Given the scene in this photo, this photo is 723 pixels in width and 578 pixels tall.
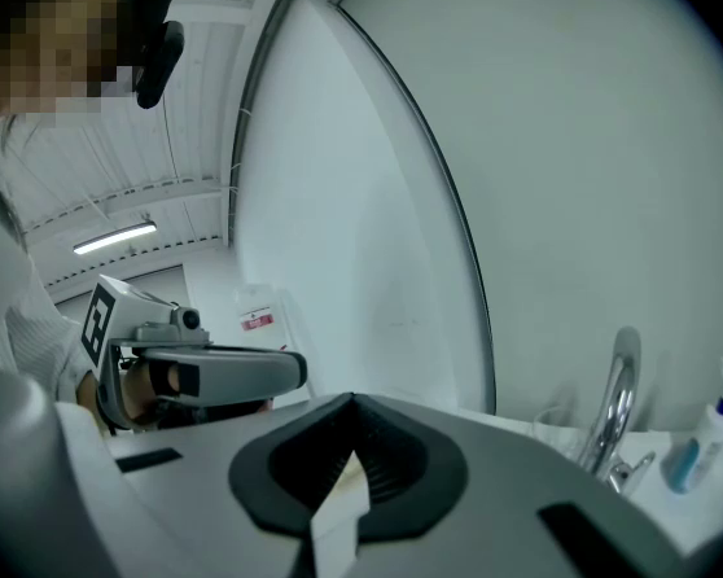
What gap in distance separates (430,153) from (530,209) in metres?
0.281

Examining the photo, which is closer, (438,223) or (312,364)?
(438,223)

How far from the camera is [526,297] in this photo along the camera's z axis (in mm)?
335

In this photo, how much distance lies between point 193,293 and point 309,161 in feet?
13.275

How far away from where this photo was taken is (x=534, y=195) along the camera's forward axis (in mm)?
286

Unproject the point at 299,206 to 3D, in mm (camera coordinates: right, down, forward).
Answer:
(-245, -330, 737)

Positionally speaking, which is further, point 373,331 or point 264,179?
point 264,179

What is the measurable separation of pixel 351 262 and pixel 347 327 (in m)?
0.216

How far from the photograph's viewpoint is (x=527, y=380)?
339 millimetres

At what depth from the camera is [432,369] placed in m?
0.381

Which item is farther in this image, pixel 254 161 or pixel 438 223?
pixel 254 161

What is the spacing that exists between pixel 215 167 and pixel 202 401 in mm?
2682

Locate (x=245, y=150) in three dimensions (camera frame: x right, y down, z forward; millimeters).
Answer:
(-1056, -1272, 1442)

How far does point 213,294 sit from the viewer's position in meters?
3.334

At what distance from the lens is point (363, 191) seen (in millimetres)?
440

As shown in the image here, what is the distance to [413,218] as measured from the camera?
1.148 feet

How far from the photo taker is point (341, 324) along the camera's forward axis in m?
0.654

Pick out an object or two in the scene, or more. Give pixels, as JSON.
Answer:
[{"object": "little spray bottle", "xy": [709, 438]}]
